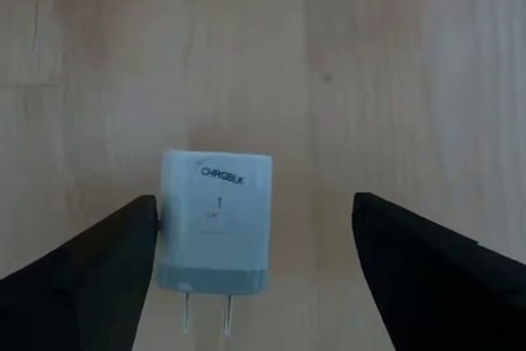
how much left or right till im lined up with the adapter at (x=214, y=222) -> 1.1 cm left, approximately.
